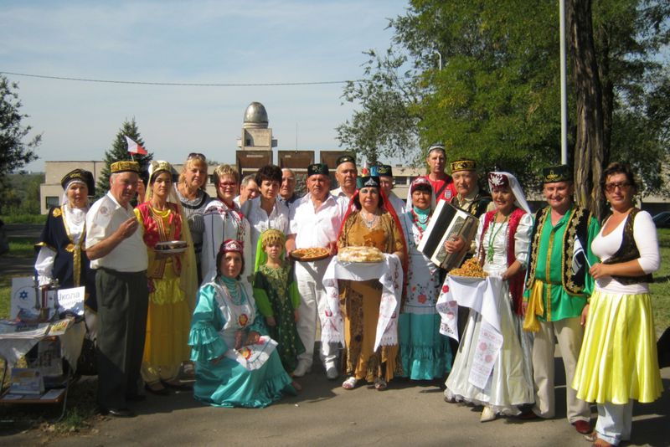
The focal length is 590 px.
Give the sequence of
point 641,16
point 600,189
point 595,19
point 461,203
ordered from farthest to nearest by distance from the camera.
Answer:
1. point 641,16
2. point 595,19
3. point 600,189
4. point 461,203

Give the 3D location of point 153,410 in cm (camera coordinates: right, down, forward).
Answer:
(-158, 163, 510)

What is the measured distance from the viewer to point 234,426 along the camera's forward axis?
472cm

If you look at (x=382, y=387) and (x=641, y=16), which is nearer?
(x=382, y=387)

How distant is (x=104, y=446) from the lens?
4324 millimetres

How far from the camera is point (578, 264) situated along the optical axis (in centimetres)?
455

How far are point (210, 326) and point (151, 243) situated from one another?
37.7 inches

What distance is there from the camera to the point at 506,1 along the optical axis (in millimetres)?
11680

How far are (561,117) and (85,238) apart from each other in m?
11.5

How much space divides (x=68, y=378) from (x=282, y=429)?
187 centimetres

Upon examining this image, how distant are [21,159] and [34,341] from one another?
2175 centimetres

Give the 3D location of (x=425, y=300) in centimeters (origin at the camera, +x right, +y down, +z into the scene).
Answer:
(88, 76, 575)

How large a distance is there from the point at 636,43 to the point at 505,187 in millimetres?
14093

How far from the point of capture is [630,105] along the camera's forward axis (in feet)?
60.8

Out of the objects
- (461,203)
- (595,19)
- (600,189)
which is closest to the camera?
(461,203)

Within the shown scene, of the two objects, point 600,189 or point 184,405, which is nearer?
point 184,405

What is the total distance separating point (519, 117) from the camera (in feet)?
49.4

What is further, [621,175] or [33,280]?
[33,280]

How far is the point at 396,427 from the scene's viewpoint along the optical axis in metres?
4.73

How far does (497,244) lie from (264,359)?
2295 millimetres

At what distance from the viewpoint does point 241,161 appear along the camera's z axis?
23375mm

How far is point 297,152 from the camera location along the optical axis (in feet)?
76.7

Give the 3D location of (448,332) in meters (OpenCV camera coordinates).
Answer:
(1.03, 0.99, 5.31)
